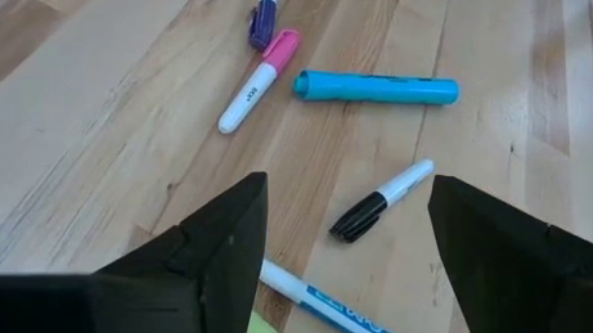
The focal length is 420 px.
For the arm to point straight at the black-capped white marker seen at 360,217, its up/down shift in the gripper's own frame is 2.8 in down.
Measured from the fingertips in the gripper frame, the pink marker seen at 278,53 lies 1.3 in left, 0.3 in up and 6.3 in forward.
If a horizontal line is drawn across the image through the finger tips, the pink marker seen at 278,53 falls above it.
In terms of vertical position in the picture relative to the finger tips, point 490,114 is further up.
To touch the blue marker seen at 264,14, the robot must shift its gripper 1.7 in left, 1.1 in up and 7.1 in forward.
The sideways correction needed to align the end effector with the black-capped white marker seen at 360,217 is 0.6 in right.
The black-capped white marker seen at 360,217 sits 8.9 in from the camera.
